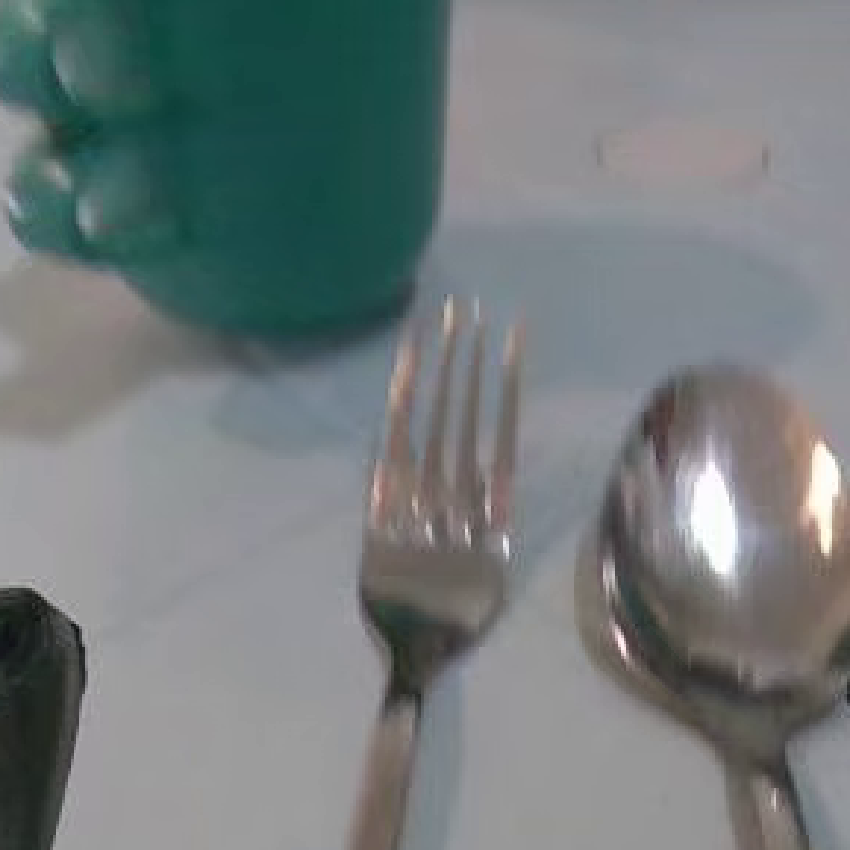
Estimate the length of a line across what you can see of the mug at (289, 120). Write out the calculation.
True size ≈ 7.8 cm
Endpoints: (33, 120), (442, 120)
Size in pixels = 442 - 33 = 409 px
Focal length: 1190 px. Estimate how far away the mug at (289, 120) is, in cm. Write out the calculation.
Distance = focal length × true size / size in pixels = 1190 × 7.8 / 409 = 22.7 cm
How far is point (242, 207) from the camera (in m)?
0.23
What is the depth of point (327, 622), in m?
0.18
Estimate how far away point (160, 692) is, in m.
0.17
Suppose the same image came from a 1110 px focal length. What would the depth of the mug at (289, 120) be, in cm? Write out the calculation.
Distance = focal length × true size / size in pixels = 1110 × 7.8 / 409 = 21.2 cm
